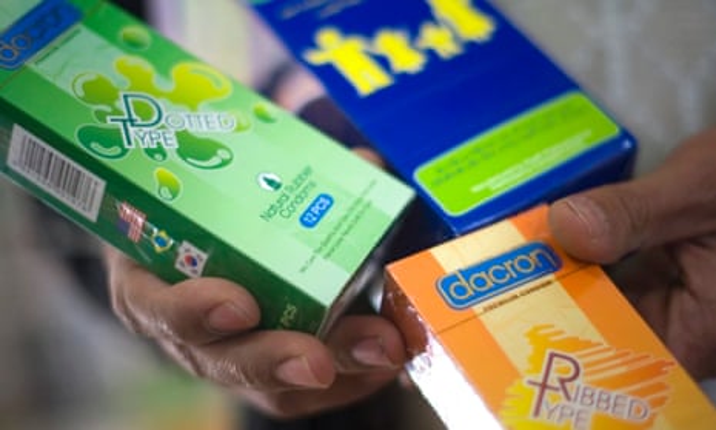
**Tell me how far it is between the green label panel located at (515, 153) and the barcode located at (56, 173).**
Roughly 13.3 centimetres

**how far away is the green label panel located at (515, 153) from the camera in this shot**
Roughly 36.9 centimetres

